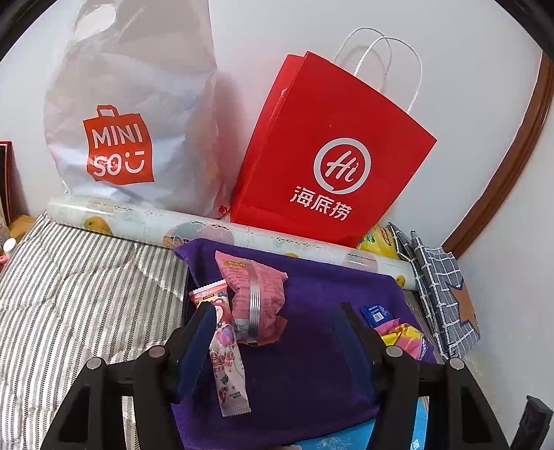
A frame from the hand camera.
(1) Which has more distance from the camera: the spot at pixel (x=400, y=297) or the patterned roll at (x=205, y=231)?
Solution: spot at pixel (x=400, y=297)
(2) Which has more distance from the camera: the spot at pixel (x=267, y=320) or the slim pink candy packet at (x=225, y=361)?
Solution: spot at pixel (x=267, y=320)
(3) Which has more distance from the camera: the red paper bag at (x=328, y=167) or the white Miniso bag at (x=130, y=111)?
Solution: red paper bag
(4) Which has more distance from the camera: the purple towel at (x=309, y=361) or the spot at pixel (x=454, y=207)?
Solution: spot at pixel (x=454, y=207)
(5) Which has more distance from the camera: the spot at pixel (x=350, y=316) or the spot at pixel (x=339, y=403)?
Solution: spot at pixel (x=339, y=403)
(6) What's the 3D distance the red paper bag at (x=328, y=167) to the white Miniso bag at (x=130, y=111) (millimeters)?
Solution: 248
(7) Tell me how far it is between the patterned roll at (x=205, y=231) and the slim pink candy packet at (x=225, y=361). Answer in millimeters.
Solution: 146
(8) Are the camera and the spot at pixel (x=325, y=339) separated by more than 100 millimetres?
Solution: Yes.
